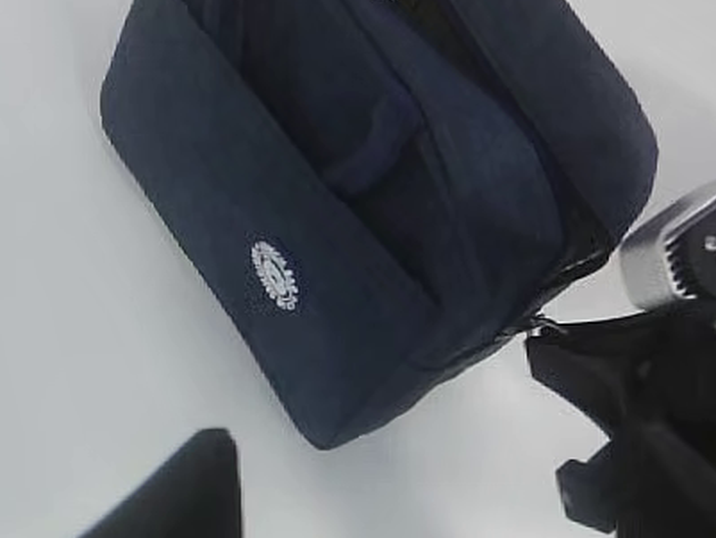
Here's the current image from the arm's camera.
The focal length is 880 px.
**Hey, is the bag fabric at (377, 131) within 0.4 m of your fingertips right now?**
yep

